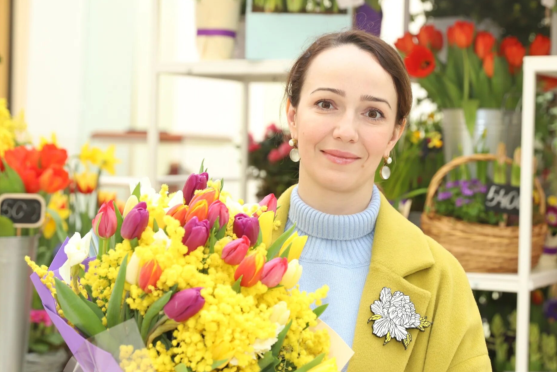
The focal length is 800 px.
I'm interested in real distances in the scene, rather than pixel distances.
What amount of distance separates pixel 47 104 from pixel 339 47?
5.13 m

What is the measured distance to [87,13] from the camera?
660 cm

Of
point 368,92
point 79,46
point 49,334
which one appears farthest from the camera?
point 79,46

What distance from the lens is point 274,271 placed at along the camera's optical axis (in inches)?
38.6

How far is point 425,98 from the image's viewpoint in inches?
102

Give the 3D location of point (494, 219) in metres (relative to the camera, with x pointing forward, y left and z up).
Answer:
(2.30, -0.63, -0.10)

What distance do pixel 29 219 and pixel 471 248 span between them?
1227 mm

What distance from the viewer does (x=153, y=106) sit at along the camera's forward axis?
8.86 feet

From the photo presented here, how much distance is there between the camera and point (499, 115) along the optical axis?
7.91ft

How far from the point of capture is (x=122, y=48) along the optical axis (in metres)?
6.77

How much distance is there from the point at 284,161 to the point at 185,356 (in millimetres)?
2093

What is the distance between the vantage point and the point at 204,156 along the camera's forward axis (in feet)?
23.0

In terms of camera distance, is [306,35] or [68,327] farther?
[306,35]

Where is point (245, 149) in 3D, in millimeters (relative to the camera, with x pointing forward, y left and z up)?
(3098, 128, 141)

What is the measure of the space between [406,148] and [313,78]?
1227 mm

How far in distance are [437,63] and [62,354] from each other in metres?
1.43

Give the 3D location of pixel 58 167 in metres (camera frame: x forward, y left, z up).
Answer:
(2.15, 0.59, 0.05)

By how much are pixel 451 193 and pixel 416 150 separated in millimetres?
206

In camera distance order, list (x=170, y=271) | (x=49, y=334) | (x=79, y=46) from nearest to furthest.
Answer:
(x=170, y=271)
(x=49, y=334)
(x=79, y=46)

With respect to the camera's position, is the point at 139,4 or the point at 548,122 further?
the point at 139,4

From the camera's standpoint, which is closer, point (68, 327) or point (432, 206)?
point (68, 327)

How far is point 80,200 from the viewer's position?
3201 millimetres

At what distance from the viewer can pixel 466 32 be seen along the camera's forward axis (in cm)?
243
